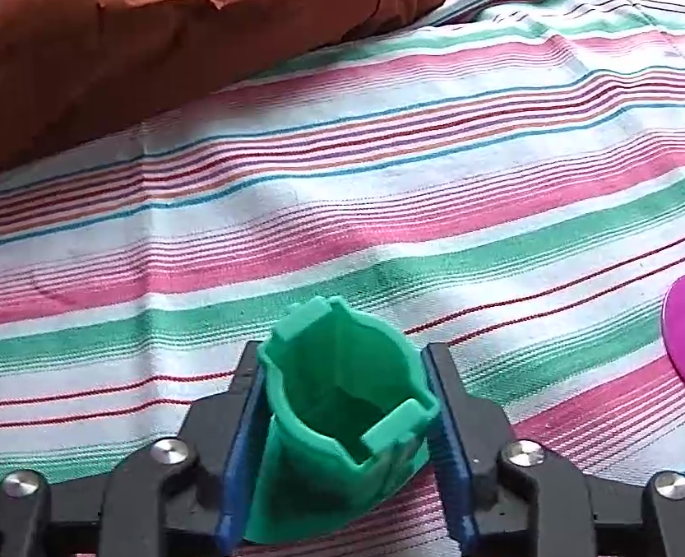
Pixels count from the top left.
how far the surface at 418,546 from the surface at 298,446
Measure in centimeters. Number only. 5.4
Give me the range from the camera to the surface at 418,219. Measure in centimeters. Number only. 17.9
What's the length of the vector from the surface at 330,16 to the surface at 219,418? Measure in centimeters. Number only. 21.1
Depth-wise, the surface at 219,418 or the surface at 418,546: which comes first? surface at 219,418
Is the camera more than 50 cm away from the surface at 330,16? no
